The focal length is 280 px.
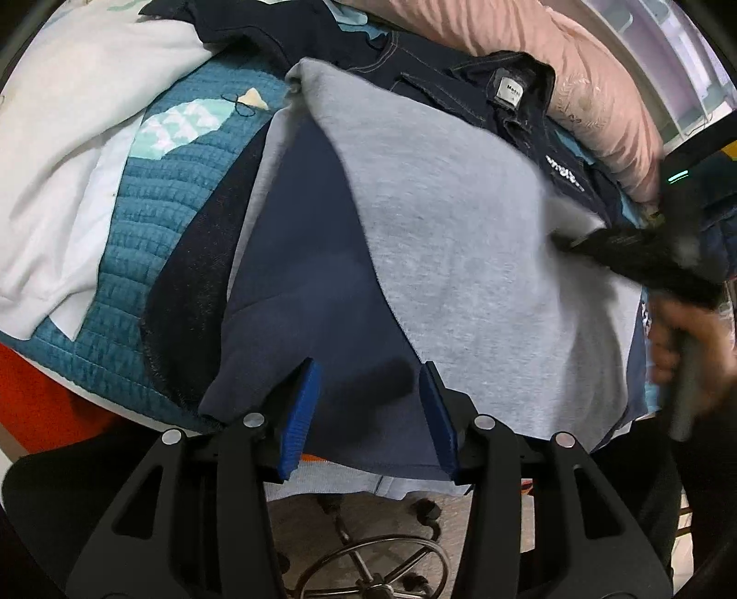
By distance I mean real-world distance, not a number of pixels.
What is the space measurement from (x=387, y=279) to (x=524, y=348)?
93 millimetres

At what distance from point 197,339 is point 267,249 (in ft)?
0.184

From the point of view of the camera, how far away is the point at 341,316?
0.413 ft

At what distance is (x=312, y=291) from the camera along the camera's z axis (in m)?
0.124

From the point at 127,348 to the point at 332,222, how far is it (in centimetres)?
12.8

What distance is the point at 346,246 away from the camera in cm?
13.4

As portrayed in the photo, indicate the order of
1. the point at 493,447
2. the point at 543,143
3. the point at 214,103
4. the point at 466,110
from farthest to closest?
the point at 543,143, the point at 466,110, the point at 214,103, the point at 493,447

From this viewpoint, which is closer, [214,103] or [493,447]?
[493,447]

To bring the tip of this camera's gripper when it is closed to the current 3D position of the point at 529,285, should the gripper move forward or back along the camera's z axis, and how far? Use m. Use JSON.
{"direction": "forward", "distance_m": 0.035}

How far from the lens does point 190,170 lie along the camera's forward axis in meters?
0.146

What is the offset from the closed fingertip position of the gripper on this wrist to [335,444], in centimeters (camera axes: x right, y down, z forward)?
(-1.5, 3.0, -1.8)

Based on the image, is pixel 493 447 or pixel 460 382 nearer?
pixel 493 447

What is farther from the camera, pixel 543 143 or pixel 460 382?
pixel 543 143

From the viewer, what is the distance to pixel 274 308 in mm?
119

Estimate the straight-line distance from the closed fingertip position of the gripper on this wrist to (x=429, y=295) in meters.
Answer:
0.048

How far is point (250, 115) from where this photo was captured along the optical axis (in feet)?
0.584

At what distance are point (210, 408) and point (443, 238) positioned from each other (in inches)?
5.65

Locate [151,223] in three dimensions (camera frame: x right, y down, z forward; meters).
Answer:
(-0.129, -0.043, 0.127)

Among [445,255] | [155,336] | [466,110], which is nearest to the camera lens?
[155,336]

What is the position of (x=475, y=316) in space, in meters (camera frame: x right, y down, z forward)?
(0.057, 0.010, 0.144)

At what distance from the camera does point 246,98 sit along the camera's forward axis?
182 millimetres

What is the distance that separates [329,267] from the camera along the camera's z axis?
0.129m

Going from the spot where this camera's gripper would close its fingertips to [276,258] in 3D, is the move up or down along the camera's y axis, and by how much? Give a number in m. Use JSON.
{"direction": "up", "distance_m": 0.052}

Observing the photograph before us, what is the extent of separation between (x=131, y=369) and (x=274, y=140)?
0.158 metres

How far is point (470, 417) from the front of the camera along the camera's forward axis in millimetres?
79

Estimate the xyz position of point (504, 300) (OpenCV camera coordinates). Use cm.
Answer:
(7.9, 0.2, 15.4)

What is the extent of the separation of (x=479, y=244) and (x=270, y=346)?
12.5cm
